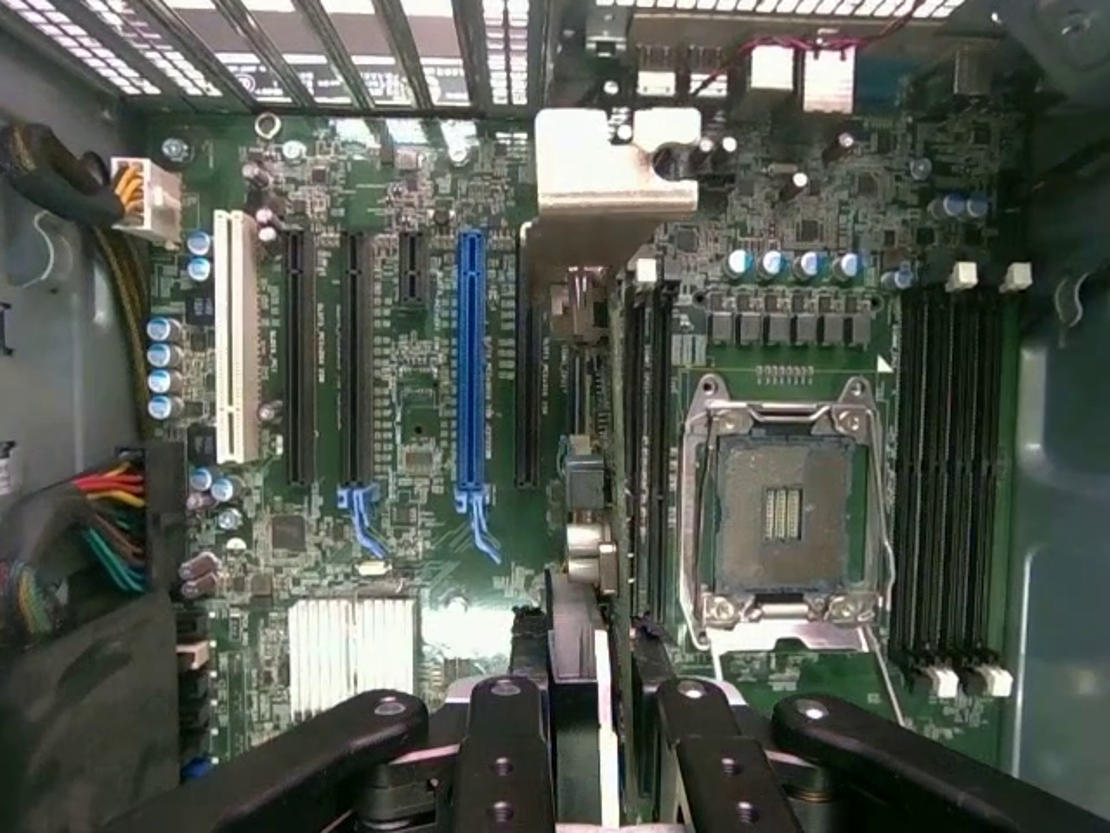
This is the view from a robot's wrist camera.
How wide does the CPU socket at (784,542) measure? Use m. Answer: about 0.078 meters
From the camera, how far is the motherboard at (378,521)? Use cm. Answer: about 25.0 centimeters
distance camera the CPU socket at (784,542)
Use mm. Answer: about 255 millimeters
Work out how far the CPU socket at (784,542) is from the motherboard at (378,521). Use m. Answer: about 0.151 meters
